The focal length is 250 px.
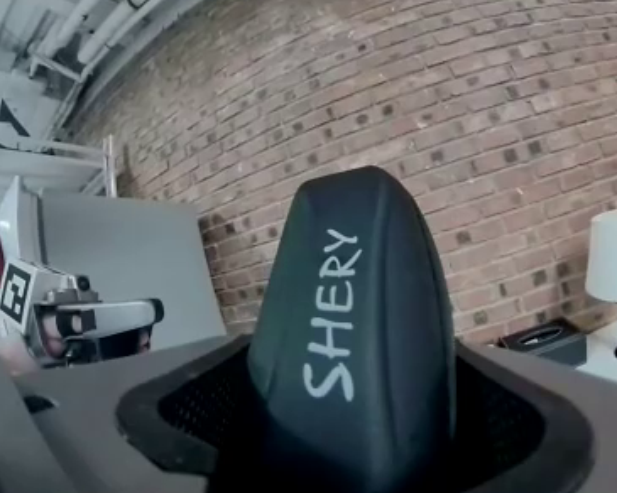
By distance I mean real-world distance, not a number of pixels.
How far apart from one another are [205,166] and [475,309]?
1045 millimetres

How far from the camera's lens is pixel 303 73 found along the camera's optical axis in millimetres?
746

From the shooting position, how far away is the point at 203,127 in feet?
3.053

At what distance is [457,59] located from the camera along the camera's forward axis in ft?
1.804

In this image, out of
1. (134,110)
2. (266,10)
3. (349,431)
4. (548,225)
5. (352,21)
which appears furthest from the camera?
(134,110)

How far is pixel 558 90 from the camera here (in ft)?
1.436

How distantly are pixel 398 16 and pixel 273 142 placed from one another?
1.975 ft

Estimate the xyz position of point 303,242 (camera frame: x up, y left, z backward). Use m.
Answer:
(0.002, 0.002, -0.099)

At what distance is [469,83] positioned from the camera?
0.549 metres

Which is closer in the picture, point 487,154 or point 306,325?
point 306,325

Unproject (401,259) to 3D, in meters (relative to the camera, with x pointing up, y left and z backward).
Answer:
(-0.005, -0.032, -0.086)

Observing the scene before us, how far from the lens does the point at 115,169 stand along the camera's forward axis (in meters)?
1.209

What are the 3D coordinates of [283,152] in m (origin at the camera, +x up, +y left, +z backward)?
(0.304, 0.088, -0.802)

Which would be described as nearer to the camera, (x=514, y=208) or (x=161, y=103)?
(x=514, y=208)

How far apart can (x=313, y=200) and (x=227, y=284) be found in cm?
90.4

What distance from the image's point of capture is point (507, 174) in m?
0.544

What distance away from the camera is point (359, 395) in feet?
0.231

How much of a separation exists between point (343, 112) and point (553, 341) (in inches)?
34.14

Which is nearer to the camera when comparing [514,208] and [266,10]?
[514,208]

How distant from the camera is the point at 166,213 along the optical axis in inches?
30.44

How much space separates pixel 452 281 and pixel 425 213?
207 mm

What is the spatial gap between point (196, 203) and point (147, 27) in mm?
1222

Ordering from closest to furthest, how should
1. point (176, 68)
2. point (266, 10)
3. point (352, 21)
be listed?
1. point (352, 21)
2. point (266, 10)
3. point (176, 68)
